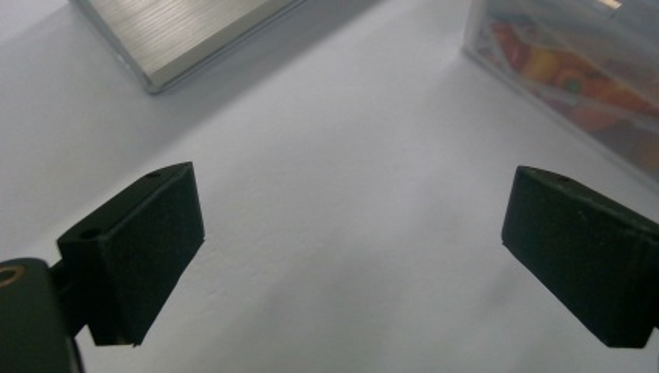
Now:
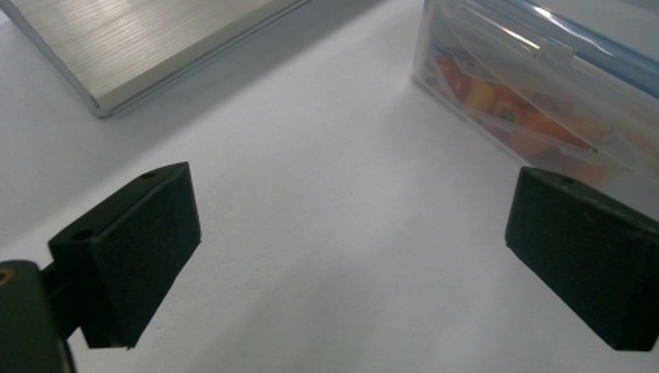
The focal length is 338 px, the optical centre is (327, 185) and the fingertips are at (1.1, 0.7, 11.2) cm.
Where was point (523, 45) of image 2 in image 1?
[597, 6]
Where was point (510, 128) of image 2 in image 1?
[573, 100]
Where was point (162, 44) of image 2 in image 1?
[208, 20]
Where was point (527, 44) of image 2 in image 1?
[603, 3]
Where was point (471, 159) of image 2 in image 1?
[527, 134]
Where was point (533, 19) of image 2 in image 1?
out of view
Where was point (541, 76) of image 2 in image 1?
[618, 40]
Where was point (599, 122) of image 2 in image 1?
out of view
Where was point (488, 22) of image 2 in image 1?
out of view
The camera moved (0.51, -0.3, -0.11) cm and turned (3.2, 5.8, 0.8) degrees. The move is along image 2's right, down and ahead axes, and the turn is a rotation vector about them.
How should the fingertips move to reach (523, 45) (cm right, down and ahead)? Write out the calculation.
In image 1: (597, 6)
Lens distortion: small
Without the rotation = (597, 6) rotated by (-3.2, -5.8, -0.8) degrees = (537, 38)
Disparity in x = 537 − 523 = 14 px
Pixels from centre = 537 − 327 = 210 px
Depth = (focal length × move right − pixels from centre × move ahead) ÷ disparity = (338 × 0.51 − 210 × (-0.11)) ÷ 14 = (172.38 − (-23.1)) ÷ 14 = 195.48 ÷ 14 = 14.0 cm
Right of the camera = (x − centre x) × depth ÷ focal length = (523 − 327) × 14.0 ÷ 338 = 8.1 cm
Down from the camera = (y − centre y) × depth ÷ focal length = (45 − 185) × 14.0 ÷ 338 = -5.8 cm
From the fingertips = (right, down, depth) − fingertips = (8.1, -5.8, 14.0) − (1.1, 0.7, 11.2) = (7.0, -6.5, 2.8) cm
Is that point where the fingertips would close? no
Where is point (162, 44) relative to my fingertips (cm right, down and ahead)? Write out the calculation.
In image 1: (208, 20)
Lens distortion: small
Without the rotation = (208, 20) rotated by (-3.2, -5.8, -0.8) degrees = (169, 38)
Disparity in x = 169 − 162 = 7 px, too small to triangulate
Depth ≈ 20.4 cm
Right of the camera ≈ -10.1 cm
Down from the camera ≈ -8.6 cm
From the fingertips = (right, down, depth) − fingertips = (-10.1, -8.6, 20.4) − (1.1, 0.7, 11.2) = (-11.2, -9.3, 9.2) cm
Is that point where the fingertips would close? no
